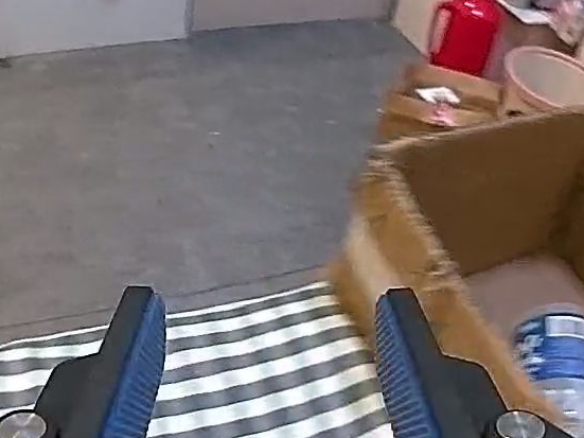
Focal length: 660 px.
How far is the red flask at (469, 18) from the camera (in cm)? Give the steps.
Physical size ≈ 14.0 cm
Opposite edges: (434, 9), (500, 26)
Size in pixels = √((500 - 434)² + (26 - 9)²) = 68 px
Distance from the camera = focal length × physical size / size in pixels = 660 × 14.0 / 68 = 135.9 cm
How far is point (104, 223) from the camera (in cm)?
108.0
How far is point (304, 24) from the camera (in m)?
1.700
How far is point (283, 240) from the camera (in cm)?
110.9
